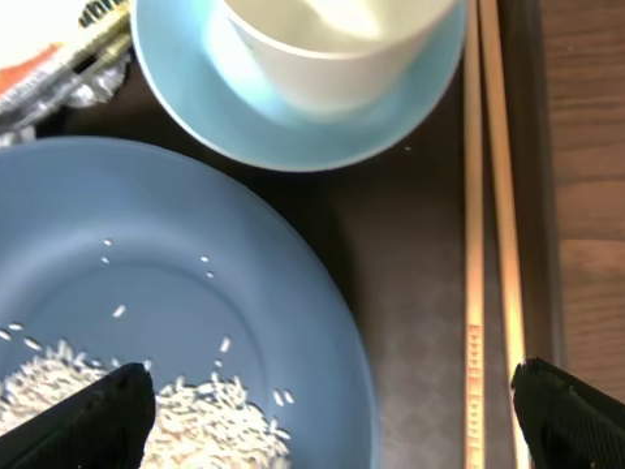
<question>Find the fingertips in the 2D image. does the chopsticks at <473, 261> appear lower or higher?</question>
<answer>higher</answer>
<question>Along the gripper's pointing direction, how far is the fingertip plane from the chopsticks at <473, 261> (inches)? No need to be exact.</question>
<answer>4 inches</answer>
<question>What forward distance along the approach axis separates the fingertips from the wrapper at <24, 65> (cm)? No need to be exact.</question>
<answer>11 centimeters</answer>
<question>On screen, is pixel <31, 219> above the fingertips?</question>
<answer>yes</answer>
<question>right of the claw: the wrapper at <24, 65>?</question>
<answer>no</answer>
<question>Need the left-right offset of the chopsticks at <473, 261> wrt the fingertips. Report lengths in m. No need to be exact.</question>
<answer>right 0.06 meters</answer>
